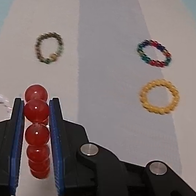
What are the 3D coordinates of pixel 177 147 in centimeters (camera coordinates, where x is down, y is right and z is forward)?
(7.9, 12.3, 32.3)

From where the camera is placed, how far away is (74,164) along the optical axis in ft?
0.257

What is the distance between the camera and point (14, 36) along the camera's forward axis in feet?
1.258

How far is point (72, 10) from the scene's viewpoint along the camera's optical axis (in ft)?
1.463

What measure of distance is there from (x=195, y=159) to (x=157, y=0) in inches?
15.13

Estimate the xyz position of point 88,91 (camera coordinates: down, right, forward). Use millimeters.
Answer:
(-11, -15, 348)

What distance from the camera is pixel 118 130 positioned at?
0.325 metres

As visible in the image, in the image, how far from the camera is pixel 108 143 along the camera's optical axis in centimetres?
31.2

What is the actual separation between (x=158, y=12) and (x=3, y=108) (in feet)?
1.294

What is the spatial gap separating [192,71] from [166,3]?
215 mm

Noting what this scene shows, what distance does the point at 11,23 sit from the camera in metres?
0.403

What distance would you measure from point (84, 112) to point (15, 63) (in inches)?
5.59

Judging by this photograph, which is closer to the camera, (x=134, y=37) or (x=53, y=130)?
(x=53, y=130)

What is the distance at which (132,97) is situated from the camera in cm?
35.5

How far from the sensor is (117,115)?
0.336 meters

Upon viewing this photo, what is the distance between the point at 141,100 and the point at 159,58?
0.101 metres

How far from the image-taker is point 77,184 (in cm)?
7.1

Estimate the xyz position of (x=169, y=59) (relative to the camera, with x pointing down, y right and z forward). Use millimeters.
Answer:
(-65, 137, 404)

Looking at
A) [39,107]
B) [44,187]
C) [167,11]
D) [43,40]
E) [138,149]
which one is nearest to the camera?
[39,107]

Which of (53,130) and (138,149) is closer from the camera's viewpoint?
(53,130)

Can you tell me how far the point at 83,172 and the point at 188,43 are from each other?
434mm

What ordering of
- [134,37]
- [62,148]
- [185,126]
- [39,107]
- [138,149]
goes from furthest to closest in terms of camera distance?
[134,37] > [185,126] > [138,149] > [39,107] > [62,148]
